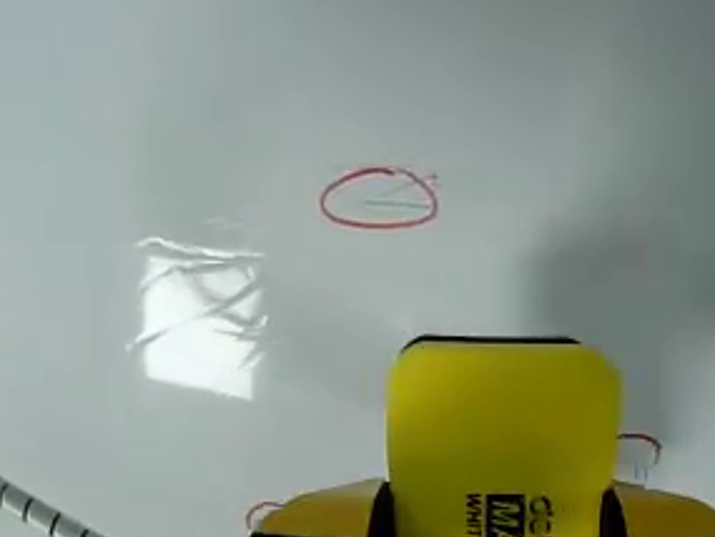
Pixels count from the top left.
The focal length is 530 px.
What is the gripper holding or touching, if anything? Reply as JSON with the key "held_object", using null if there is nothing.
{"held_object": "yellow whiteboard eraser"}
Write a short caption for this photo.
A gripper holds a yellow eraser in front of a whiteboard marked with red curves.
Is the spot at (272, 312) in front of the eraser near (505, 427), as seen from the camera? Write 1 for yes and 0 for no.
0
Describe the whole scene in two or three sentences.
A yellow block with black edges and printed lettering is at the bottom of the view, between yellowish gripper fingers. Behind it is a smooth, pale grey surface with a red oval drawn on it and parts of other red marks lower down. A bright patch of reflected light shows on the left, and a black-and-white striped strip or cord crosses the lower left corner.
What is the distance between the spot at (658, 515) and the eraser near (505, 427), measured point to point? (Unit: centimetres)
Around 3.4 cm
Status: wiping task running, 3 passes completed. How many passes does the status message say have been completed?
The status message says 3 passes have been completed.
